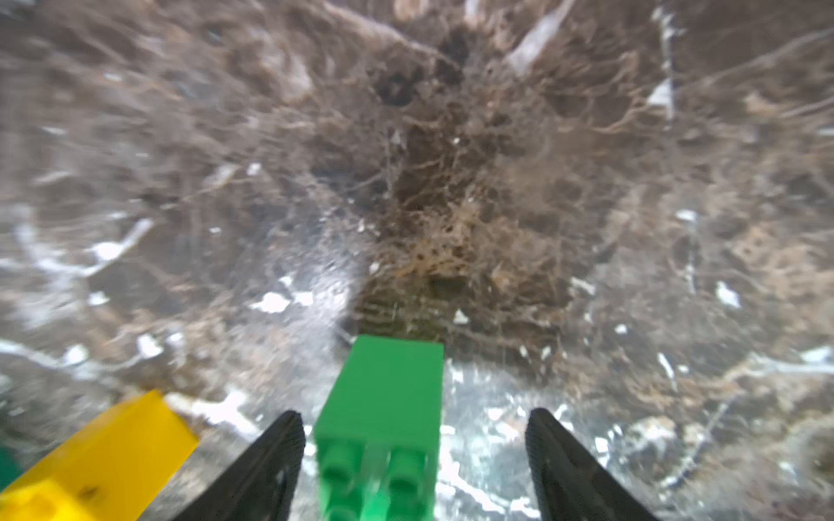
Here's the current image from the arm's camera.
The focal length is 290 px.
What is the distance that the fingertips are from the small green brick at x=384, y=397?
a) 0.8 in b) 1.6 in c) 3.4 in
a
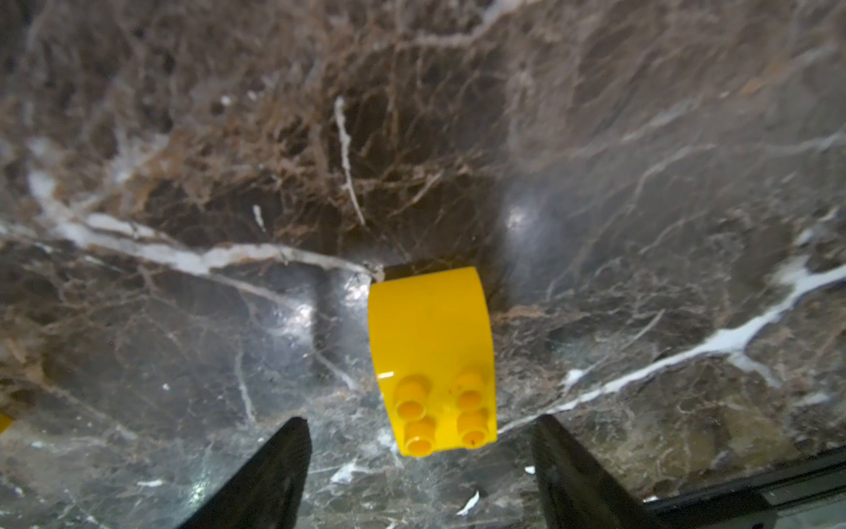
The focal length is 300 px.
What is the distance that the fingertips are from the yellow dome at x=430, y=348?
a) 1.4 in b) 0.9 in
a
